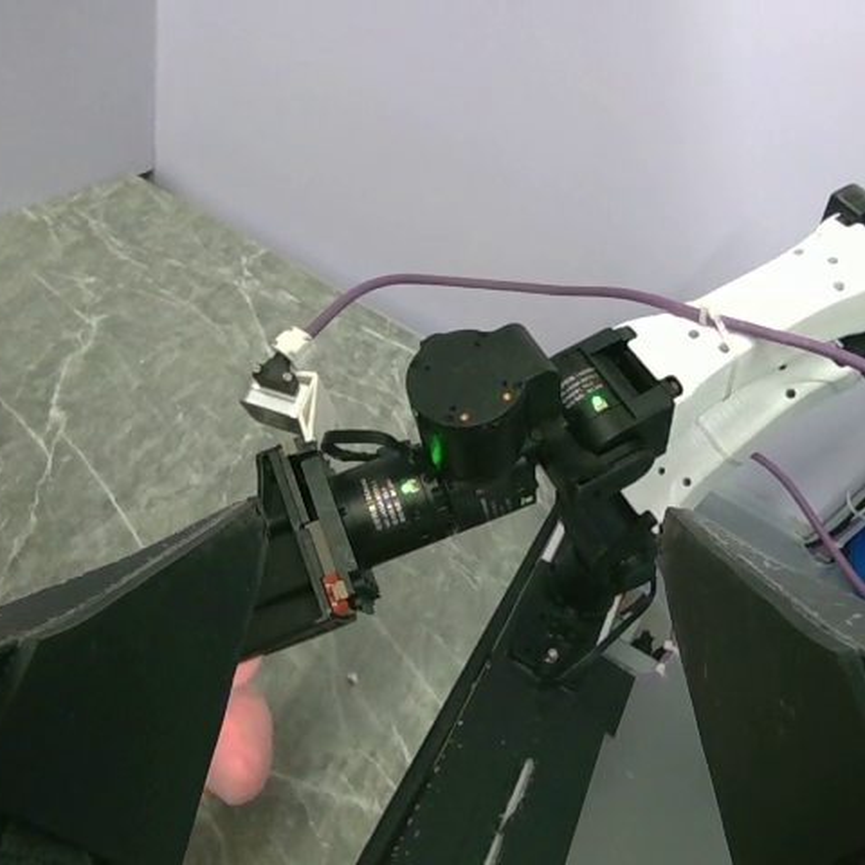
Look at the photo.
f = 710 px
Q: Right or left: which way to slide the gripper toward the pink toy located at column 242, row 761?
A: left
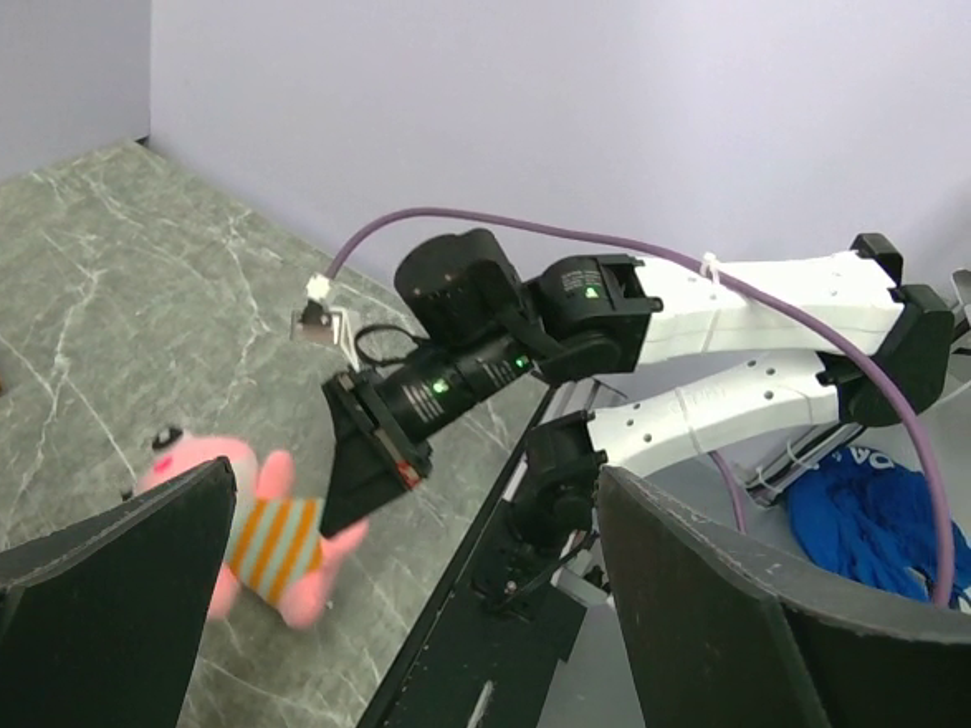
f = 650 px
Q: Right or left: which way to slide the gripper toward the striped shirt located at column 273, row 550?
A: left
